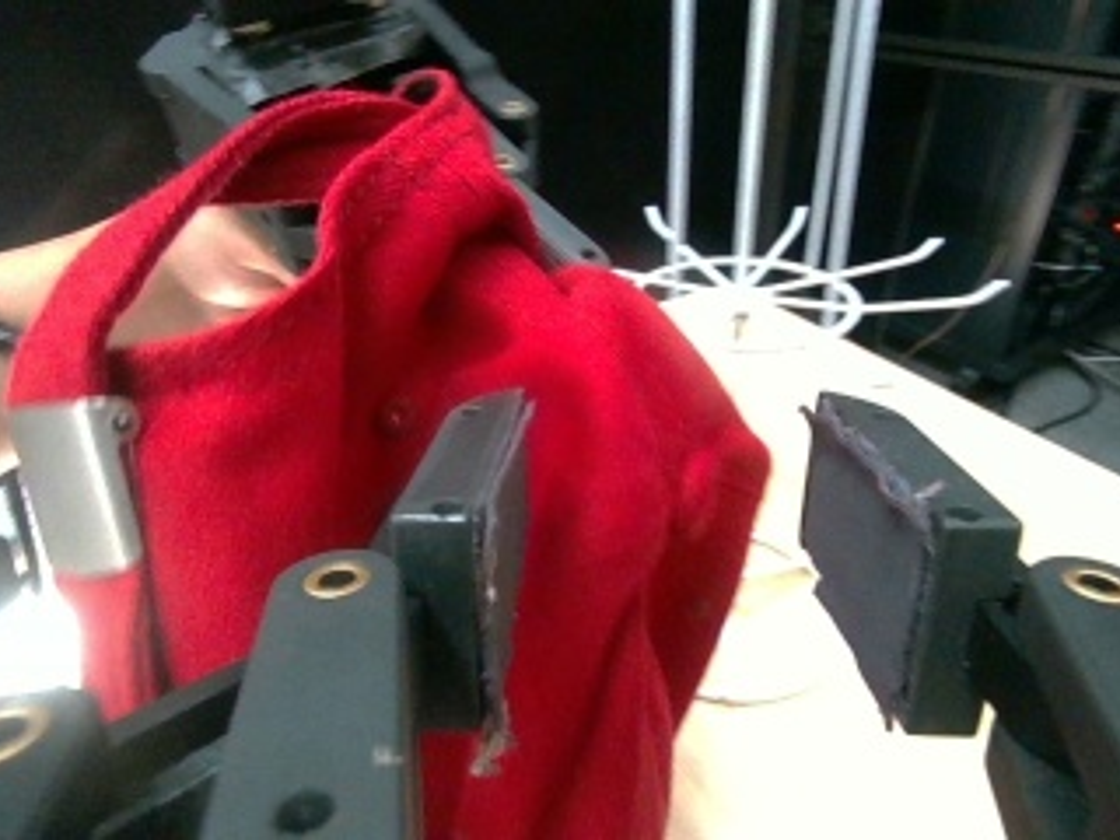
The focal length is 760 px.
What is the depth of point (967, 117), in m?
1.584
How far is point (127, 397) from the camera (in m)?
0.121
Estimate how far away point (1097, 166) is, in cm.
178.7
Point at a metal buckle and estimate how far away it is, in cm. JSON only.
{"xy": [71, 481], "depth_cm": 11.9}
